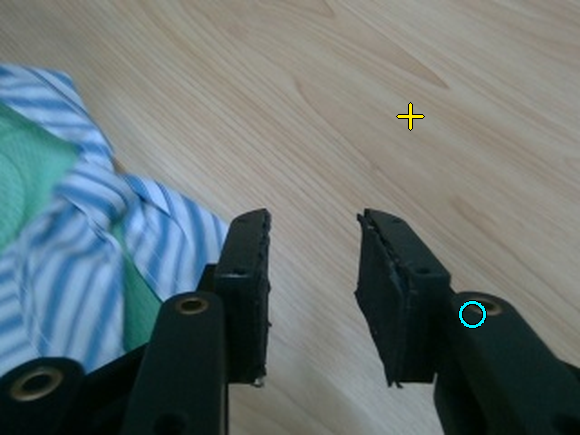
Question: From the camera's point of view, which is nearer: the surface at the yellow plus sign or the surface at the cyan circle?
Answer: The surface at the cyan circle.

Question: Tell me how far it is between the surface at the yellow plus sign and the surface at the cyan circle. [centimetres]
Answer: 13.9 cm.

